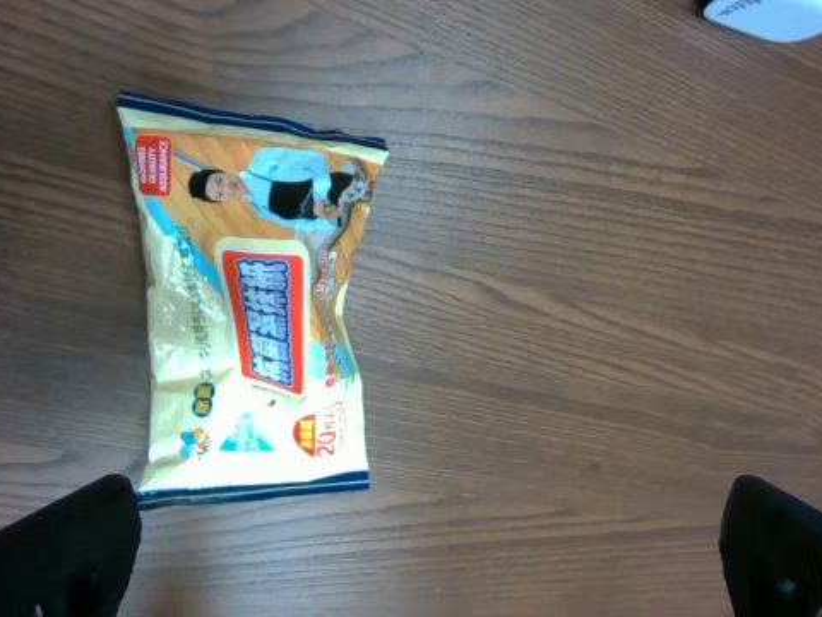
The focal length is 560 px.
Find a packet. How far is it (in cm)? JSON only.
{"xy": [252, 185], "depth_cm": 27.9}
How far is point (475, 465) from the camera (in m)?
0.412
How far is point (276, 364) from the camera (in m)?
0.315
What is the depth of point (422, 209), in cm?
35.4
